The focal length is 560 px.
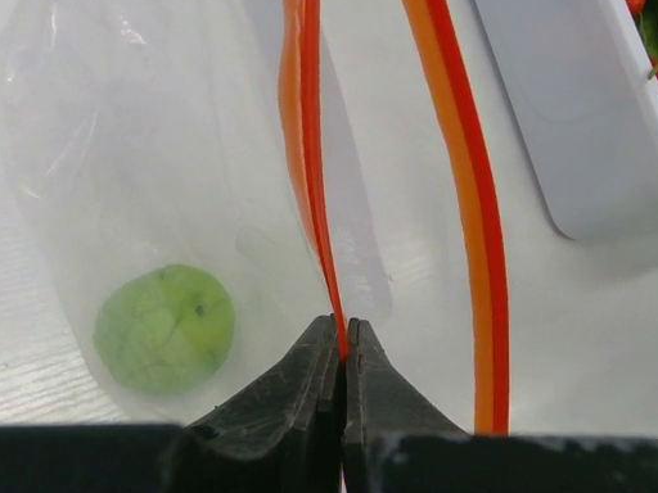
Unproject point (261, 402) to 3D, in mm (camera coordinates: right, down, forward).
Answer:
(-11, 25, 89)

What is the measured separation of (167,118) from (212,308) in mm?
132

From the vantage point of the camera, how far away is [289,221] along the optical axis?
0.38 m

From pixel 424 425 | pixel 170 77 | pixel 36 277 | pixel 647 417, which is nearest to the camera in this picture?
pixel 424 425

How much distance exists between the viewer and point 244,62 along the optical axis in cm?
41.0

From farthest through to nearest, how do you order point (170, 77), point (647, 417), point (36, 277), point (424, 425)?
point (647, 417)
point (170, 77)
point (36, 277)
point (424, 425)

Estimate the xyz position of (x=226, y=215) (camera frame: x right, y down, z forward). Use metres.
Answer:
(-0.066, -0.020, 0.371)

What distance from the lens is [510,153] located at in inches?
18.32

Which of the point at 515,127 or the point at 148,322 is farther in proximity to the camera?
the point at 515,127

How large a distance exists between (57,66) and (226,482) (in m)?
0.38

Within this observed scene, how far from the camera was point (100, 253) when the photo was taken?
0.34 meters

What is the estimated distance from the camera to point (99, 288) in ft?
1.09

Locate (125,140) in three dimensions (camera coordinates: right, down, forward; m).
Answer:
(-0.129, -0.067, 0.366)

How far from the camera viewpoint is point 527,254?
440 millimetres

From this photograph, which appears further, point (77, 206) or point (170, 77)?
point (170, 77)

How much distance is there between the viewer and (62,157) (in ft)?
1.15

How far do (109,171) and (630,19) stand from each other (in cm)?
33.9

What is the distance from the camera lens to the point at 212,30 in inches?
16.17

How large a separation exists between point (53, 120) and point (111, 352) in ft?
0.49

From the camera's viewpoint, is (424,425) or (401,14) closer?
(424,425)

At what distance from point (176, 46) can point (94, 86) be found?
0.06 meters

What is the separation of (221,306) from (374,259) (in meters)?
0.11

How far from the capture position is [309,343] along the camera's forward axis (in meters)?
0.12
